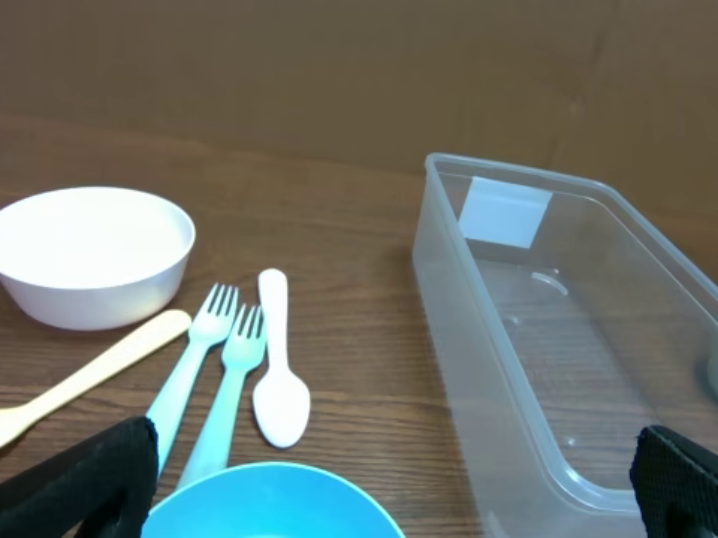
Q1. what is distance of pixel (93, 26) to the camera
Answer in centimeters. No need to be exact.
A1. about 51 centimeters

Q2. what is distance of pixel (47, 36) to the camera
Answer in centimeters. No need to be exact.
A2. about 51 centimeters

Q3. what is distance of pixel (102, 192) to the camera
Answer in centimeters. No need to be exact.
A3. about 36 centimeters

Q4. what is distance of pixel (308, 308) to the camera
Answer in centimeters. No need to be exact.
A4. about 38 centimeters

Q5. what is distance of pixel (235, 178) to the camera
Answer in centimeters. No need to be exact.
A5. about 53 centimeters

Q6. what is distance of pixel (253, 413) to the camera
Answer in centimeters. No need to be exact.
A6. about 29 centimeters

